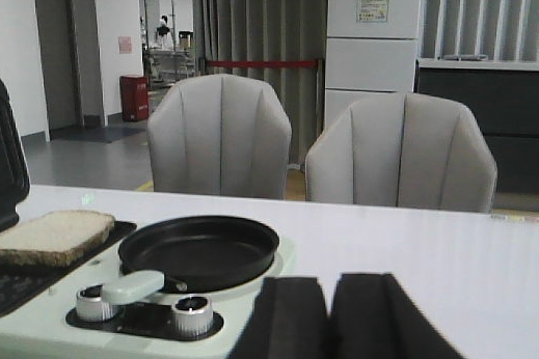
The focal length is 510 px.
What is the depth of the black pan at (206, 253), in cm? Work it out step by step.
Real size ~ 15.4 cm
Edge pixels: (121, 257), (274, 251)
Size in the image = sqrt((274 - 121)**2 + (257 - 251)**2) = 153 px
Distance = focal length * real size / size in the image = 510 * 15.4 / 153 = 51.3 cm
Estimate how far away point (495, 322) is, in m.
0.556
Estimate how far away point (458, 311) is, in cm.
57.6
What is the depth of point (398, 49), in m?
3.178
